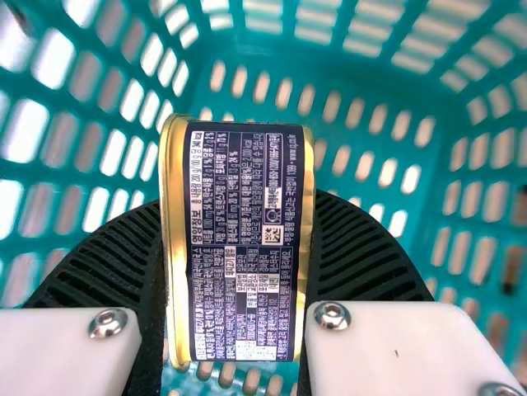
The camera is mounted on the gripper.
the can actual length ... 3.2 inches
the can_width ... 1.9 inches
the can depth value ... 3.9 inches
